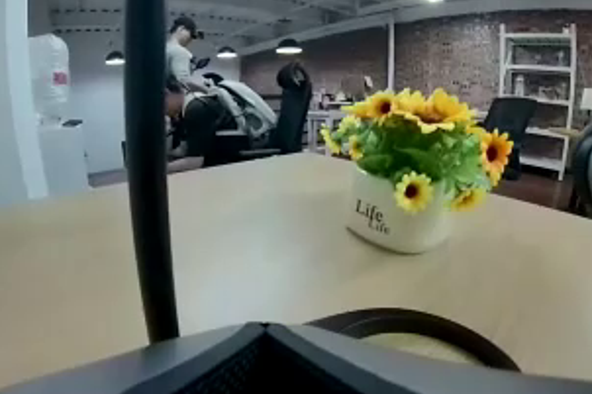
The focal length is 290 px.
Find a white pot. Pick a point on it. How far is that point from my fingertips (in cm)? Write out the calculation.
Where the fingertips would meet: pixel (280, 311), depth: about 11.0 cm
White pot: pixel (377, 220), depth: about 29.6 cm
Forward = object depth - fingertip depth = 29.6 - 11.0 = 18.6 cm
Right of the fingertips: about 11.5 cm
Down from the fingertips: about -0.7 cm
Total distance = sqrt(forward^2 + right^2 + down^2) = sqrt(18.6^2 + 11.5^2 + (-0.7)^2) = 21.9 cm
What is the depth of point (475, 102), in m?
3.96
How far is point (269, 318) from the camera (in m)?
0.20
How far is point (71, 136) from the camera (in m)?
1.31
